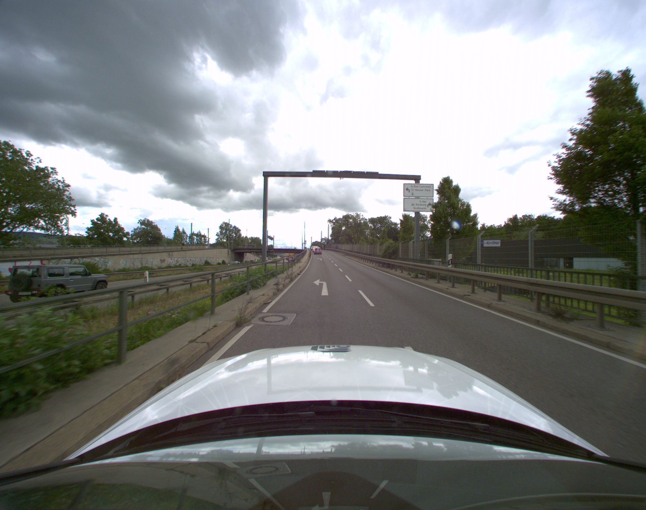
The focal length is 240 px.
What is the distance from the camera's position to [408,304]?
7182 mm

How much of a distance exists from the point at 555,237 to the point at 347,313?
5.99 m

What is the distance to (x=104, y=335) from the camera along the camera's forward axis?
2.86 m

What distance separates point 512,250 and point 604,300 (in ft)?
12.5

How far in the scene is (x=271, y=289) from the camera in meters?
9.38

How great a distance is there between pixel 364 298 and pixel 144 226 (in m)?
75.3

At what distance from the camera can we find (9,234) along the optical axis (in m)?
39.4

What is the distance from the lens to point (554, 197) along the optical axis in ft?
21.2

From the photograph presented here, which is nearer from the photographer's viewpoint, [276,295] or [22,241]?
[276,295]

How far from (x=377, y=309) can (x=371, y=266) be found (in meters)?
17.3

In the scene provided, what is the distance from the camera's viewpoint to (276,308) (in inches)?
269

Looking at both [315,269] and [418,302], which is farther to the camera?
[315,269]

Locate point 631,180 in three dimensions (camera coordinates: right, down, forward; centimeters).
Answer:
(578, -137, 460)

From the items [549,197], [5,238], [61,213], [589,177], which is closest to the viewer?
[589,177]

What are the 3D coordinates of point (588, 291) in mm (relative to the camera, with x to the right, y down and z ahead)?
(5181, 751, 4799)

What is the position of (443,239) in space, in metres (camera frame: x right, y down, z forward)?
(6.72, -0.81, 13.99)

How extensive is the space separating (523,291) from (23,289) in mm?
18722

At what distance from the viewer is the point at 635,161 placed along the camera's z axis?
4.54 metres

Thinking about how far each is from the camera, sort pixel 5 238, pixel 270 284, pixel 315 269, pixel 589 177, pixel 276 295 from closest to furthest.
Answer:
pixel 589 177, pixel 276 295, pixel 270 284, pixel 315 269, pixel 5 238

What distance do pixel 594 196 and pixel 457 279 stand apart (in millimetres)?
5862

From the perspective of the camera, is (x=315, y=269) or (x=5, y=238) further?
(x=5, y=238)

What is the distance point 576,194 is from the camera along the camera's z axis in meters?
5.44

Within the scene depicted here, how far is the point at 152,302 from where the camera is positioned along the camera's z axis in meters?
9.38
